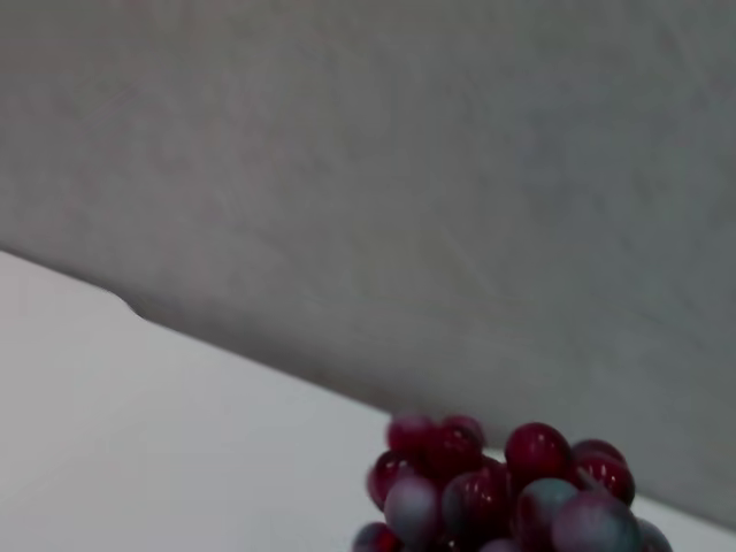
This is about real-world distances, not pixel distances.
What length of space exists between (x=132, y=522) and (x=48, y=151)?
38.4cm

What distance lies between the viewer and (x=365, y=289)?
22.07 inches

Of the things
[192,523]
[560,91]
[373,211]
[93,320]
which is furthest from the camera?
[93,320]

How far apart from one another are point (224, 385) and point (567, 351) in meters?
0.262

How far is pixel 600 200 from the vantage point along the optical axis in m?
0.470

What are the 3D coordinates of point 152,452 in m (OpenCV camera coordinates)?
(-0.145, 0.114, 0.456)

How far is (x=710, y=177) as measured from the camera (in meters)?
0.442

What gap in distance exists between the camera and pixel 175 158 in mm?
589

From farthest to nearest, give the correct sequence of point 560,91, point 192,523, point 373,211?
point 373,211
point 560,91
point 192,523

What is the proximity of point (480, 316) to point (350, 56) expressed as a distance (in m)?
0.214

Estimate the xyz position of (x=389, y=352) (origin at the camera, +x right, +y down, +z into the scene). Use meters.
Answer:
(0.011, 0.062, 0.572)

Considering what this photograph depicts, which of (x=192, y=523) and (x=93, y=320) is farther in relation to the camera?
(x=93, y=320)

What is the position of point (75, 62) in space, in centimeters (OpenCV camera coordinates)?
(-25.4, -18.2, 59.6)

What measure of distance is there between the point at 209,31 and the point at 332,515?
36.6 cm

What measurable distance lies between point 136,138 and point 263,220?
13.4 cm

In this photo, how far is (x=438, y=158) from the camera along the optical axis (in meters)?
0.502

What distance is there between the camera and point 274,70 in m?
0.528

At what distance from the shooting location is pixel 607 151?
1.504ft

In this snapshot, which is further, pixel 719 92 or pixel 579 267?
pixel 579 267

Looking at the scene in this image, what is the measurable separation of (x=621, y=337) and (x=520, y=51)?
0.209 metres

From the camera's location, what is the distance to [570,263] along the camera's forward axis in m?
0.491

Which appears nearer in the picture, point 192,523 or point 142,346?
point 192,523

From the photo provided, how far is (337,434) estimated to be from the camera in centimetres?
51.6
